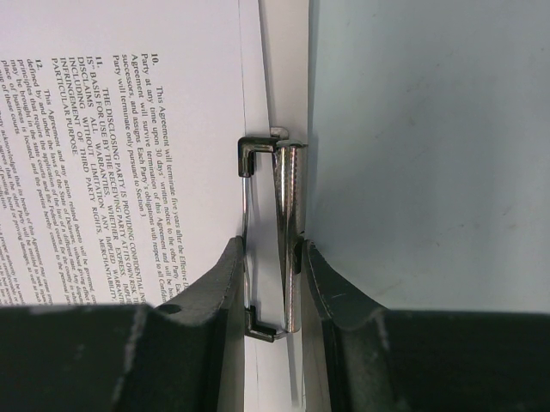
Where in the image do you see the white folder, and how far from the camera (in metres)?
(285,77), 0.121 metres

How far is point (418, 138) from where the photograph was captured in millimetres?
101

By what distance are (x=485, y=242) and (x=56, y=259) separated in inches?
7.61

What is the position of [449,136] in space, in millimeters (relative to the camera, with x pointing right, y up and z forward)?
(49, 21, 96)

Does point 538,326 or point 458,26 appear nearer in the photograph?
point 538,326

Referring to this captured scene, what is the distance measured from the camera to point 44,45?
0.134 meters

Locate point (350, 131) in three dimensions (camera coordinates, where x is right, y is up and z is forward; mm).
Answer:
(24, 25, 111)

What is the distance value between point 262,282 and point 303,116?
0.075 m

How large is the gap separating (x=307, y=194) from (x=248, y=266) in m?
0.045

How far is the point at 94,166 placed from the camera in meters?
0.155

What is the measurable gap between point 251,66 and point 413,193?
7.2 centimetres

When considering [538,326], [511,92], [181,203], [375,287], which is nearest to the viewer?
[538,326]

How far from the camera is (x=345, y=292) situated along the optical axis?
0.086 metres

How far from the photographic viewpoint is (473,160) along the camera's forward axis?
0.094 metres

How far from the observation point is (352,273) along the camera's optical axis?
0.125m

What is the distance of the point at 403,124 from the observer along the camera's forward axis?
10.2 centimetres

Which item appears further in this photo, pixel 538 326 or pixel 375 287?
pixel 375 287

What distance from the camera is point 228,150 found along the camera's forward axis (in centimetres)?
13.9
